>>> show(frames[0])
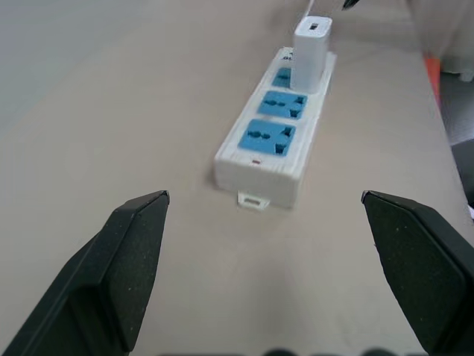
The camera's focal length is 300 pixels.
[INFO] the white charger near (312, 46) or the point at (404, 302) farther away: white charger near (312, 46)
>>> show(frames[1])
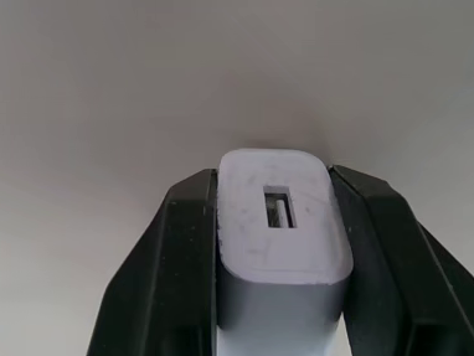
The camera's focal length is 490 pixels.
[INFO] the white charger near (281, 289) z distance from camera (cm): 8
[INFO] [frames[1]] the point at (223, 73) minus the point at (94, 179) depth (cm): -2
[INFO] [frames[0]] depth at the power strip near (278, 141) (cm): 19
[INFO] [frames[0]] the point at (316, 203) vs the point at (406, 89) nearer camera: point at (316, 203)
